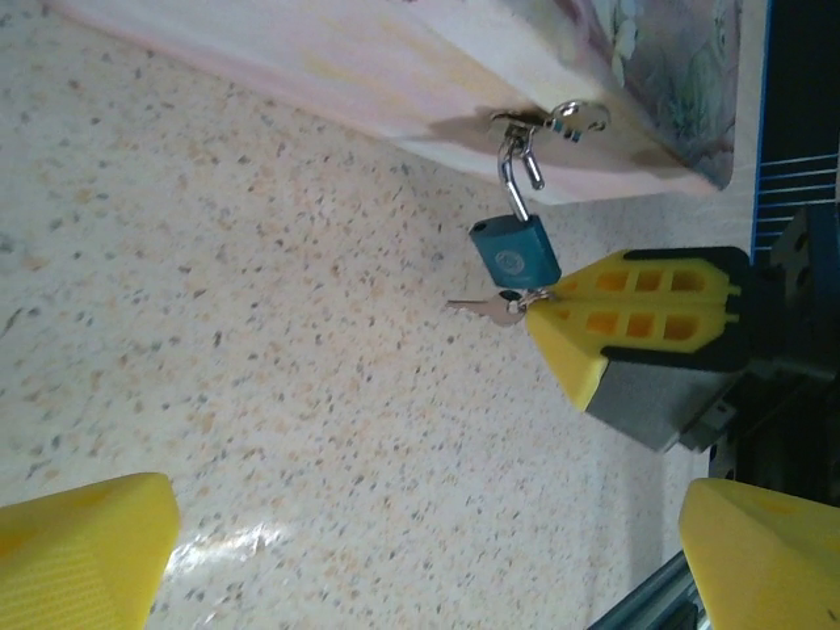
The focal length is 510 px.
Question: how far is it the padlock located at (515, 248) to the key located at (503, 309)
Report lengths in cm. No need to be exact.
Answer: 3

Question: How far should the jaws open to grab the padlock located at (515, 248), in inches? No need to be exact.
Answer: 1

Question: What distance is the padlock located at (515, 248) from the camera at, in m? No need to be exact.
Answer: 0.17

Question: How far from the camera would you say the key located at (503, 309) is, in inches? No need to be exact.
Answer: 7

